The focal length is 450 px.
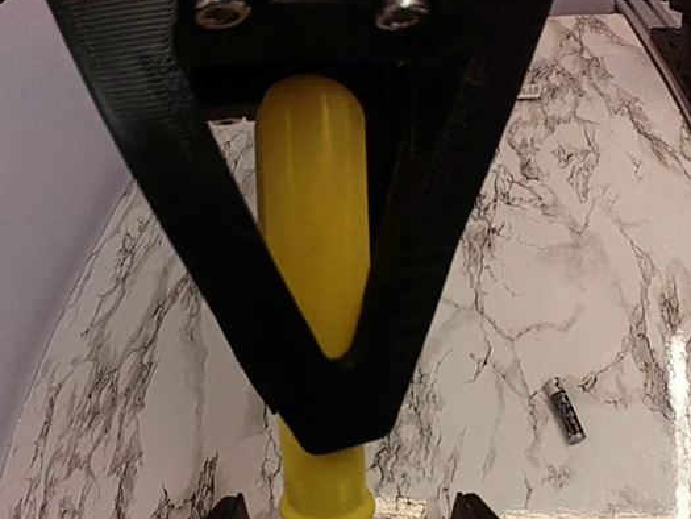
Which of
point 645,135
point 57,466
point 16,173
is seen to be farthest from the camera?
point 16,173

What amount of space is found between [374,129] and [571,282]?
261 mm

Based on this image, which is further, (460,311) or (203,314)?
(203,314)

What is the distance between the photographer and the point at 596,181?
31.8cm

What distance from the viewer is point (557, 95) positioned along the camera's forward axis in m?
0.393

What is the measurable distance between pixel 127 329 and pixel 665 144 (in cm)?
54.8

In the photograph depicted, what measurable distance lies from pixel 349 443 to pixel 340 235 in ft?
0.105

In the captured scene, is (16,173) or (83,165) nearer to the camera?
(16,173)

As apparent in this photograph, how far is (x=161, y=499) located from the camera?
292 mm

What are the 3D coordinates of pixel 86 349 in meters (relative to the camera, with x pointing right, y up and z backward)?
(-0.290, -0.097, -0.432)

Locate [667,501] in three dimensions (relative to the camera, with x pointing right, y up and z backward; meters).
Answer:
(0.180, -0.131, -0.176)

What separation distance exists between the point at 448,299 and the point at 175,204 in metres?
0.279

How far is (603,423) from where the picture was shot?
0.716 ft

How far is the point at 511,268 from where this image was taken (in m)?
0.304

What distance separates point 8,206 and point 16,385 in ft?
0.752

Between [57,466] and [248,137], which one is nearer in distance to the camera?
[57,466]

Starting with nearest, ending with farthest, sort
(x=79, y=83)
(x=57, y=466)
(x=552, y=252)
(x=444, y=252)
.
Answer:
(x=444, y=252) → (x=552, y=252) → (x=57, y=466) → (x=79, y=83)

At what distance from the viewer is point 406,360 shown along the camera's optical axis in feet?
0.209

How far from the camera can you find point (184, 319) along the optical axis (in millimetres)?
397

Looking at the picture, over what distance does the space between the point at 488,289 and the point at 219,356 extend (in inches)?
8.72

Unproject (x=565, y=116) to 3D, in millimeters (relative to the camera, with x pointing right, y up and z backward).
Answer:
(206, 137, -371)

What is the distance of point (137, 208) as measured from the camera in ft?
1.834

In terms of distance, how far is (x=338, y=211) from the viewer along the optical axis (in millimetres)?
62
